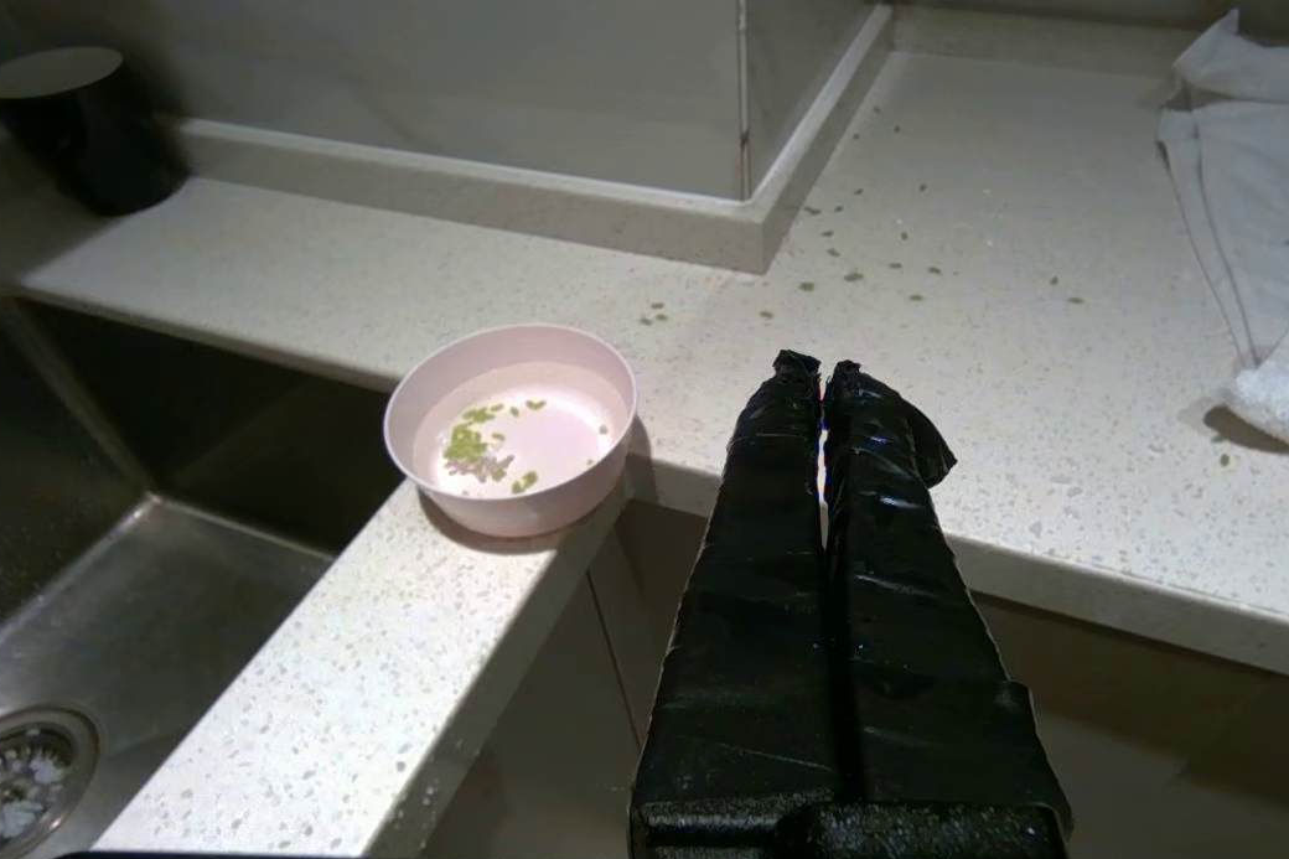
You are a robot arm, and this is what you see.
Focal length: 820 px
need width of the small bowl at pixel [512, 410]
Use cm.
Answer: roughly 11.7 cm
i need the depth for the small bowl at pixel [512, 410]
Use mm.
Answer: roughly 435 mm
